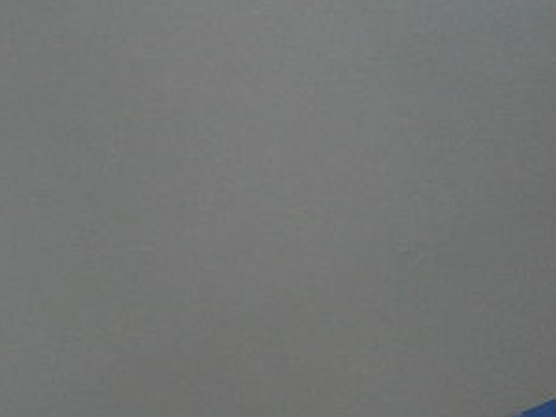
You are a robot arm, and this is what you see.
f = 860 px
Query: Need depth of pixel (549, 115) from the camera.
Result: Roughly 0.371 m
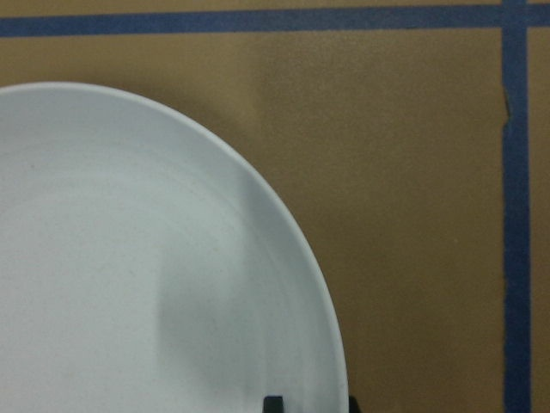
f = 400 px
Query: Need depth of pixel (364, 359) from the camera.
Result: Roughly 0.157 m
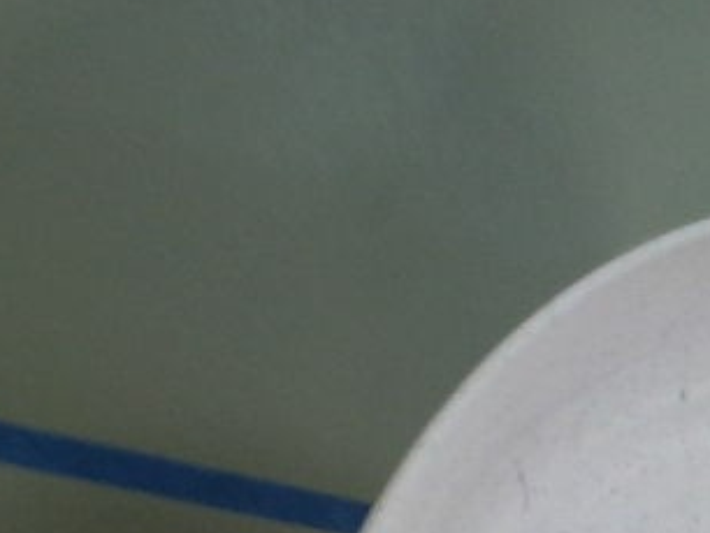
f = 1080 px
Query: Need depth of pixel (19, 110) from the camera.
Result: Roughly 0.256 m
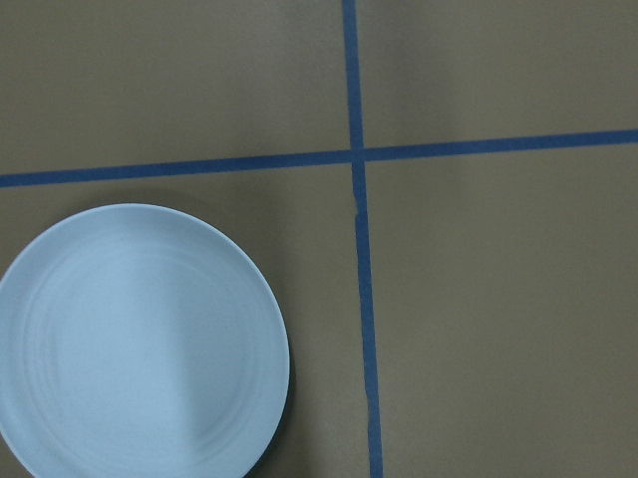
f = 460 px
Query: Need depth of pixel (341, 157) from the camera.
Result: Roughly 0.356 m
